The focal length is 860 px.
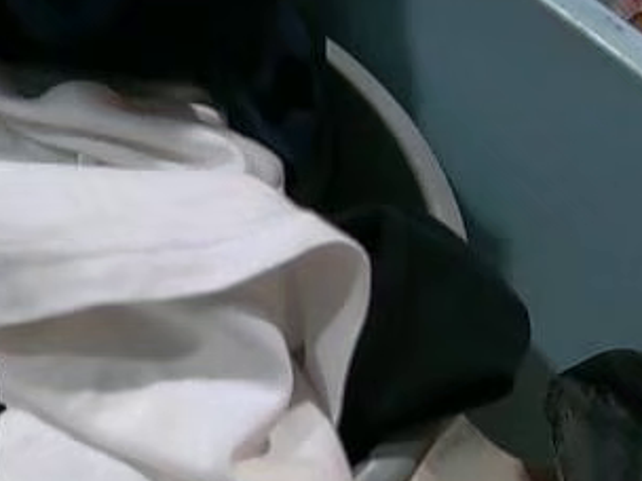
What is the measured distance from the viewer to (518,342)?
27.4cm

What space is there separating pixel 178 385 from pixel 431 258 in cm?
10.0

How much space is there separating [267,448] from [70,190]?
81 mm

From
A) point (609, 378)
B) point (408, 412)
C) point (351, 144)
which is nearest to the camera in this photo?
point (609, 378)

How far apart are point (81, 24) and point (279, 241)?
0.262 ft

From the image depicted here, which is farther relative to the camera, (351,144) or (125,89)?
(351,144)

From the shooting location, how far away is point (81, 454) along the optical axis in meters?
0.188

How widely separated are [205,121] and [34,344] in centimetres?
9.7

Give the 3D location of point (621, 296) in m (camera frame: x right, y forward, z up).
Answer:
(0.121, 0.364, -0.024)

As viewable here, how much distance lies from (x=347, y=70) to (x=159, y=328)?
20.4cm

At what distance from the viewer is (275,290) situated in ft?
0.698

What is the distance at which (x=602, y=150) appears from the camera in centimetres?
35.2

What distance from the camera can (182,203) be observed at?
216mm

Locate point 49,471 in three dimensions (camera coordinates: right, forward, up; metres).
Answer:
(-0.062, 0.185, -0.053)

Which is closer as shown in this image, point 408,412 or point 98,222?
point 98,222

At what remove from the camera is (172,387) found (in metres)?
0.199

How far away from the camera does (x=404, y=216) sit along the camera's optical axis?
0.277 meters

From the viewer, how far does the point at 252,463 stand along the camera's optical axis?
20.3 cm

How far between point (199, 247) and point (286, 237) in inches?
0.88

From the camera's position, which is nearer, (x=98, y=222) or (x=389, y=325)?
(x=98, y=222)

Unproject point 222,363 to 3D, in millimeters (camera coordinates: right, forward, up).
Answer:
(-24, 205, -30)

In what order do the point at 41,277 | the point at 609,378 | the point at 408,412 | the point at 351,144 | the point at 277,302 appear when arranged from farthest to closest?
the point at 351,144, the point at 408,412, the point at 277,302, the point at 41,277, the point at 609,378

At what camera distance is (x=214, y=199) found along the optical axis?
0.221 metres
